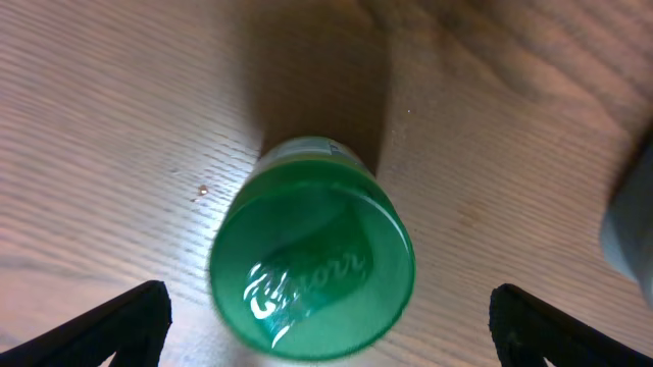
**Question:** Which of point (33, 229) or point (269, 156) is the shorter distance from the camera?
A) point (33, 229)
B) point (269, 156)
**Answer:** B)

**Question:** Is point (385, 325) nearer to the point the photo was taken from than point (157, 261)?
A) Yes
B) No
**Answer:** A)

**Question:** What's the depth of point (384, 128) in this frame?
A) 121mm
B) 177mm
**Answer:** B)

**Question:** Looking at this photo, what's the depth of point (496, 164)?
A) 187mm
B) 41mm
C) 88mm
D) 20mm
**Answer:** A)

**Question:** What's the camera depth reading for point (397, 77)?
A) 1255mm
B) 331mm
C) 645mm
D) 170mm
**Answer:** D)

